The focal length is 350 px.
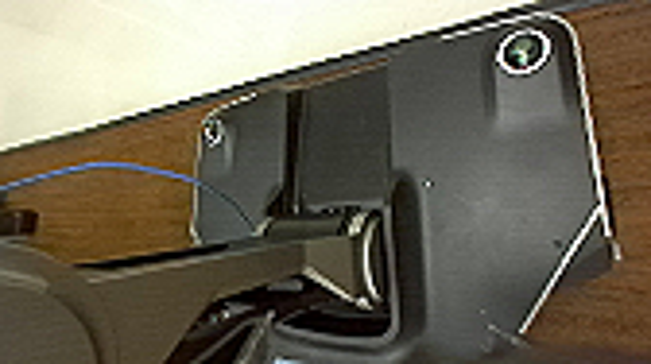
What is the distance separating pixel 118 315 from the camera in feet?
0.61

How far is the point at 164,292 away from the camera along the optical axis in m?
0.21

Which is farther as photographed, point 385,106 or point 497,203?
point 385,106

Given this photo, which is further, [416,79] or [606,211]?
[416,79]

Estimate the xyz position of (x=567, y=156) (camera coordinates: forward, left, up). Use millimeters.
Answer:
(390, -270, 27)

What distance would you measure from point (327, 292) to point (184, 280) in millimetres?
198

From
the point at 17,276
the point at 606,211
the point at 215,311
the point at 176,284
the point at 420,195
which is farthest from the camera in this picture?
the point at 420,195

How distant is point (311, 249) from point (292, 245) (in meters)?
0.03

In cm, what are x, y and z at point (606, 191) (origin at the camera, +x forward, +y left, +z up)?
(37.0, -29.8, -1.1)

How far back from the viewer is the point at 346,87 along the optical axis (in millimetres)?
608

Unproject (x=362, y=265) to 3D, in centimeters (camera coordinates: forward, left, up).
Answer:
(40.8, -4.3, -9.8)

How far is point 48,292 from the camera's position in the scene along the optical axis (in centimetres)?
15.3

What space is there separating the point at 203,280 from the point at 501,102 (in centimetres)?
39.3

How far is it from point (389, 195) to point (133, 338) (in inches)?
12.78

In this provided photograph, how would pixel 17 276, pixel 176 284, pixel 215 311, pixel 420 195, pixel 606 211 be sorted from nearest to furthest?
pixel 17 276 → pixel 176 284 → pixel 215 311 → pixel 606 211 → pixel 420 195

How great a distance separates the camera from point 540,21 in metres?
0.42

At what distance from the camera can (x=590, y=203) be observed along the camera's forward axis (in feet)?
1.22

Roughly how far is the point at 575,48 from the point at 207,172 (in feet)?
2.01

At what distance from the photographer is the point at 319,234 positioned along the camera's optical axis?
0.43m

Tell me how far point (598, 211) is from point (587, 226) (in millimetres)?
20

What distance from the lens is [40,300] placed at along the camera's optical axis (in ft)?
0.49

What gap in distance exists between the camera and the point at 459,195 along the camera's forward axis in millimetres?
439

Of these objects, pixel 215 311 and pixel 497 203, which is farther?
pixel 497 203
